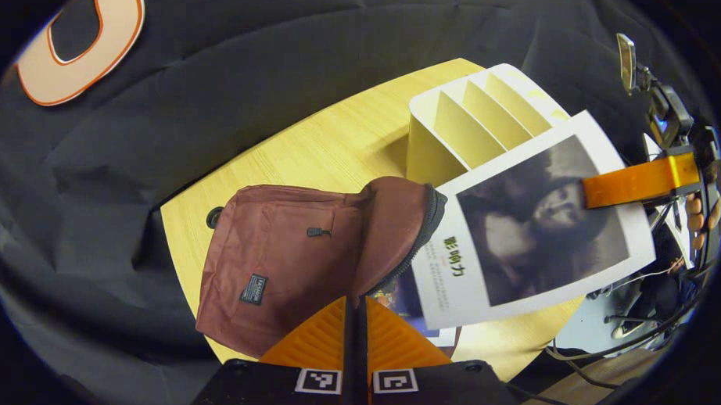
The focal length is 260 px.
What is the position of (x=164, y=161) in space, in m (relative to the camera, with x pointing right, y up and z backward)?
(-0.377, 0.090, -0.369)

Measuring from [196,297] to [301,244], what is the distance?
252 millimetres

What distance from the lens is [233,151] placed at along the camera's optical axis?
0.488 m

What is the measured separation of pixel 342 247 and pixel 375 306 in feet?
0.746

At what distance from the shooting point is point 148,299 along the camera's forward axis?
374 mm

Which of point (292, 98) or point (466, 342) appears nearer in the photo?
point (466, 342)

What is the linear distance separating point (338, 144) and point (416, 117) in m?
0.237

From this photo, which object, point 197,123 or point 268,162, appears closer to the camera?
point 197,123

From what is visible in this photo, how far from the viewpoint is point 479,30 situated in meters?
0.622

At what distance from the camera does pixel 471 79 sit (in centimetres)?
39.2

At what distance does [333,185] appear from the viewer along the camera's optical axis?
1.607 ft

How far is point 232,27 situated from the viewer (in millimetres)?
250

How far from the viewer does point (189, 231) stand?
429 mm

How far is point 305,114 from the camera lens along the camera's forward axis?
55.0 centimetres

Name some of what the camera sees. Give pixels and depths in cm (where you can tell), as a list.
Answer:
- dark portrait cover (536, 227)
- pale wooden table (318, 143): 54.2 cm
- cream plastic slotted bookshelf (482, 119)
- maroon fabric schoolbag (287, 252): 35.2 cm

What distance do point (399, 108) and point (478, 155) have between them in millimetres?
291

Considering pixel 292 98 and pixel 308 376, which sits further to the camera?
pixel 292 98

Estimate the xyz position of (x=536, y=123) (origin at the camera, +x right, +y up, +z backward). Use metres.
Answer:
(0.363, 0.181, -0.398)
